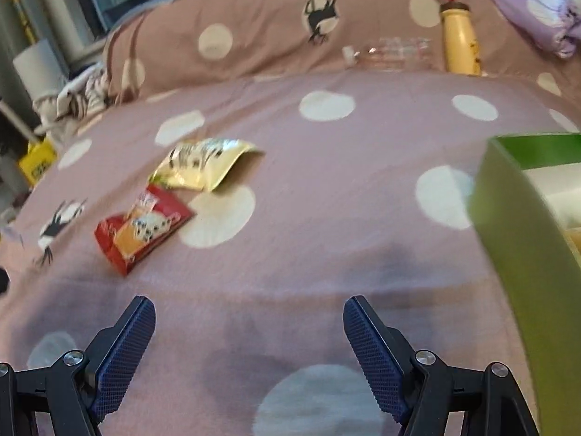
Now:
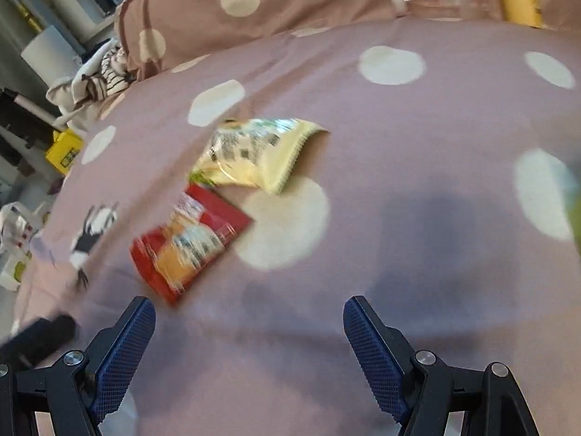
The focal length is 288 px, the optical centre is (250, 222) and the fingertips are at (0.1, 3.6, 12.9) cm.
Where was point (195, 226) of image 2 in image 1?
[150, 213]
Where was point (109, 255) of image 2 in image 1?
[74, 238]
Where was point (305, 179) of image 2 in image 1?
[240, 186]
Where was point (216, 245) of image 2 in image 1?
[164, 226]
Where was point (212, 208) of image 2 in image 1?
[165, 201]
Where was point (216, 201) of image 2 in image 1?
[169, 198]
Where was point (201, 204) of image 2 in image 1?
[157, 197]
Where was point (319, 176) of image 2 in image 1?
[252, 184]
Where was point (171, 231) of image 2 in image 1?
[130, 216]
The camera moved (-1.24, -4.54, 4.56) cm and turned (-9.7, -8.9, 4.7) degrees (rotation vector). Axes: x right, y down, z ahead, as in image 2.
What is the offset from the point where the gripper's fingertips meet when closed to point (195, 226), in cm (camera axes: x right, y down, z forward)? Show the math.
In image 1: (150, 213)
Lens distortion: small
Without the rotation = (150, 213) rotated by (9.7, 8.9, -4.7) degrees = (194, 171)
Parallax in y = 171 − 226 = -55 px
Pixels from centre = 171 − 222 = -51 px
Depth = (focal length × move down − pixels from centre × move ahead) ÷ parallax = (288 × (-4.54) − (-51) × 4.56) ÷ (-55) = (-1307.52 − (-232.56)) ÷ (-55) = -1074.96 ÷ (-55) = 19.5 cm
Right of the camera = (x − centre x) × depth ÷ focal length = (195 − 250) × 19.5 ÷ 288 = -3.7 cm
Down from the camera = (y − centre y) × depth ÷ focal length = (226 − 222) × 19.5 ÷ 288 = 0.3 cm
From the fingertips = (right, down, depth) − fingertips = (-3.7, 0.3, 19.5) − (0.1, 3.6, 12.9) = (-3.8, -3.3, 6.6) cm
Between the fingers? no
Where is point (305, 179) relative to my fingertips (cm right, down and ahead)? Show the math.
In image 1: (240, 186)
Lens distortion: small
Without the rotation = (240, 186) rotated by (9.7, 8.9, -4.7) degrees = (280, 134)
Parallax in y = 134 − 179 = -45 px
Pixels from centre = 134 − 222 = -88 px
Depth = (focal length × move down − pixels from centre × move ahead) ÷ parallax = (288 × (-4.54) − (-88) × 4.56) ÷ (-45) = (-1307.52 − (-401.28)) ÷ (-45) = -906.24 ÷ (-45) = 20.1 cm
Right of the camera = (x − centre x) × depth ÷ focal length = (305 − 250) × 20.1 ÷ 288 = 3.8 cm
Down from the camera = (y − centre y) × depth ÷ focal length = (179 − 222) × 20.1 ÷ 288 = -3.0 cm
From the fingertips = (right, down, depth) − fingertips = (3.8, -3.0, 20.1) − (0.1, 3.6, 12.9) = (3.7, -6.6, 7.2) cm
Between the fingers? no
